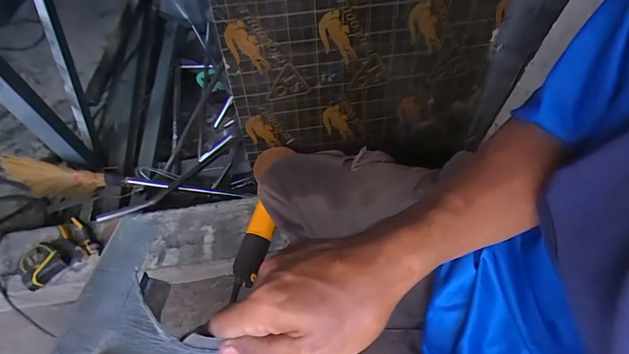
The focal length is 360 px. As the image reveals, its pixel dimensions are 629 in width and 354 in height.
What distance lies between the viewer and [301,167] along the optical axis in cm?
57.0

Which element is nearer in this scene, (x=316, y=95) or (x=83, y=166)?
(x=316, y=95)

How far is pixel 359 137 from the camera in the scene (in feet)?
2.82

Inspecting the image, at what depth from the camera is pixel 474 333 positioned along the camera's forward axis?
0.36 m

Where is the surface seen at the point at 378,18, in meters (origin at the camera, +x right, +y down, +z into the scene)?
(0.120, -0.296, 0.667)

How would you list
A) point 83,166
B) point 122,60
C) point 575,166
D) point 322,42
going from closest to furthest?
point 575,166
point 322,42
point 83,166
point 122,60

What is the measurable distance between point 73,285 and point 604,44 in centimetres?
91.3

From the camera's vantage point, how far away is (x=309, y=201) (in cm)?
53.1

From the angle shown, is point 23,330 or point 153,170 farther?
point 153,170

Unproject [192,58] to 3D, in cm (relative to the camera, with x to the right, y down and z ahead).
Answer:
(-47.2, -45.5, 138.2)

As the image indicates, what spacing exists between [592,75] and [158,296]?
0.47 m

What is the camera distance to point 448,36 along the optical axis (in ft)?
2.33

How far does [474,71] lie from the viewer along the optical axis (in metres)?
0.78

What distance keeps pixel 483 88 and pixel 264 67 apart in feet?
1.66

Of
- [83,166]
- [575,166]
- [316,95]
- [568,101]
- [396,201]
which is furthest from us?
[83,166]

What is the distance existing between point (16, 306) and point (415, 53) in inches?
39.01

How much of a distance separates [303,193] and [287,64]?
298 mm

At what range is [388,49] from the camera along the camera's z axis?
0.71 meters

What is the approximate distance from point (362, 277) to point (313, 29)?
0.56 m

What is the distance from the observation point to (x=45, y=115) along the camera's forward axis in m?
0.84

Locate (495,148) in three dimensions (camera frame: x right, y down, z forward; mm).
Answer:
(146, -23, 288)

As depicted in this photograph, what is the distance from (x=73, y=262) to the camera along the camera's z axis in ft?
2.48

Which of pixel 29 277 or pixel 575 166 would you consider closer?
pixel 575 166
